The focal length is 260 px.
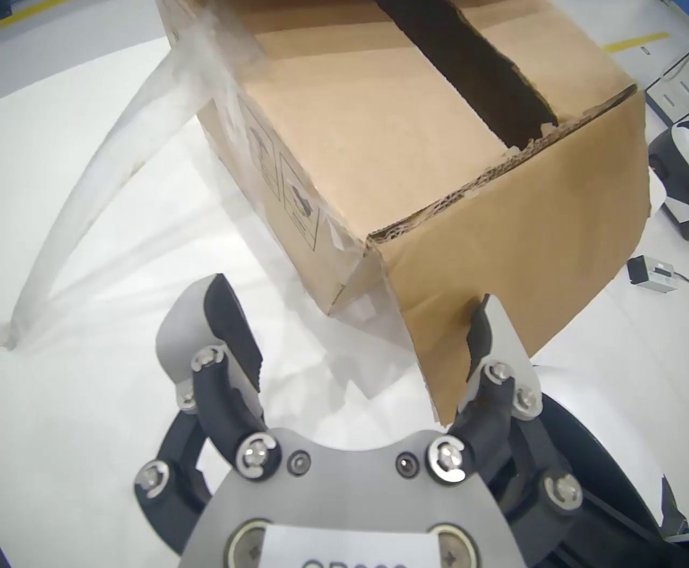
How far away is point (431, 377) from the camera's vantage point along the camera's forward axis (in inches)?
5.11

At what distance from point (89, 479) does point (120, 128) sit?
255 millimetres

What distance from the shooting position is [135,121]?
12.4cm

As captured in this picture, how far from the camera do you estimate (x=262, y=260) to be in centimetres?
25.3

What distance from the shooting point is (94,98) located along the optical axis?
0.27 meters

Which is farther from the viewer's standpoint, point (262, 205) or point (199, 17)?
point (262, 205)

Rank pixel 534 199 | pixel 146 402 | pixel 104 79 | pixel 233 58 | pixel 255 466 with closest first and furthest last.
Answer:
pixel 255 466, pixel 233 58, pixel 534 199, pixel 146 402, pixel 104 79

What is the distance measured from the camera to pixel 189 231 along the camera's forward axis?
0.25 metres

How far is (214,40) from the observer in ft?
0.35

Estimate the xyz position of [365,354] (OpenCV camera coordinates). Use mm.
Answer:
(14, 67, 247)

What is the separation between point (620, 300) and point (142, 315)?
1.889 ft

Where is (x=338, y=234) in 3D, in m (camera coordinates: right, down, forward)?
(-0.005, -0.021, 0.109)

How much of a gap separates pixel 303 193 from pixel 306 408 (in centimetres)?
18.7

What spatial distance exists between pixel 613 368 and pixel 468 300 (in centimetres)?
34.7

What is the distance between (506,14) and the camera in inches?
7.34

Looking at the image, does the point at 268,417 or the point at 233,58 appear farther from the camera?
the point at 268,417

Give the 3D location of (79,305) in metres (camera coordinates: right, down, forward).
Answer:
(-0.239, 0.019, 0.212)

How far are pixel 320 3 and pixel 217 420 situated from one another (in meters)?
0.21

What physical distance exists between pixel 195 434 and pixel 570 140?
224 millimetres

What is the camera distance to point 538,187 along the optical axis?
0.435ft

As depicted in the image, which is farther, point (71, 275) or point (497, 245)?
point (71, 275)

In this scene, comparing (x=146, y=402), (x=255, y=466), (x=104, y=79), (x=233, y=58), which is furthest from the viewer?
(x=104, y=79)

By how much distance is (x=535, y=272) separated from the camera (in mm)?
152
